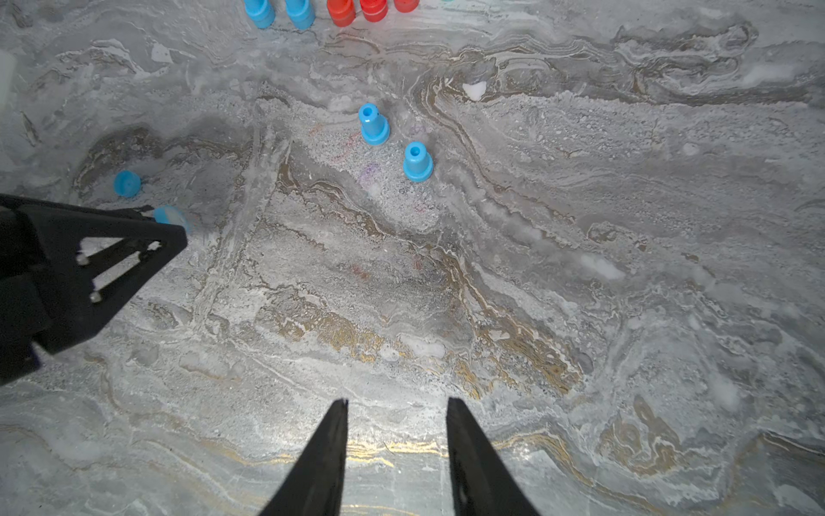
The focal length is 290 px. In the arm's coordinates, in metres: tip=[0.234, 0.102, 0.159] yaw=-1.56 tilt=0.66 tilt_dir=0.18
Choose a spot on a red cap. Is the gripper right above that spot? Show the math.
Red cap: at (345, 16)
Where the gripper would land: (426, 353)
Gap right in the image ≈ -0.076 m
Gap up in the image ≈ 0.301 m
Image right, in the arm's axes = (cos(yaw), sin(yaw)) = (cos(-1.56), sin(-1.56)) = (0.011, -1.000)
Image up, in the arm's axes = (-sin(yaw), cos(yaw)) = (1.000, 0.011)
Move = gap right × image right + gap up × image up = -0.076 × (0.011, -1.000) + 0.301 × (1.000, 0.011) = (0.300, 0.079) m
Goal = tip + move = (0.234, 0.102) + (0.300, 0.079) = (0.534, 0.181) m
Length of the move = √(0.300² + 0.079²) = 0.310 m
Lined up (within 0.02 m)? 0.310 ≥ 0.02, so no
